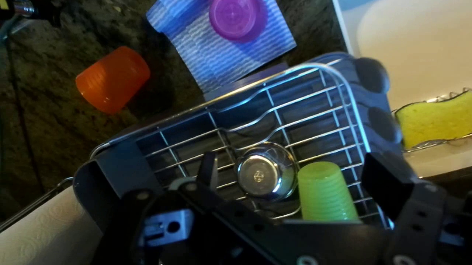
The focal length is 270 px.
[request] With the camera turning rightward, would whatever is at the centre of the current view leave the shot later or earlier than the paper roll?
[reply] later
[request] If this photo were printed and then turned round through a half circle, which side would the yellow cup at (326, 193) be on, right or left?
[reply] left
[request] With pixel x growing to the right, is the x of the paper roll minus the x of the yellow cup at (326, 193) positive or negative?
[reply] negative
[request] Sorting the orange cup at (114, 79) and the yellow cup at (326, 193) by pixel row counted from the top, smallest first, which ends up first in the list: the orange cup at (114, 79) or the yellow cup at (326, 193)?
[reply] the orange cup
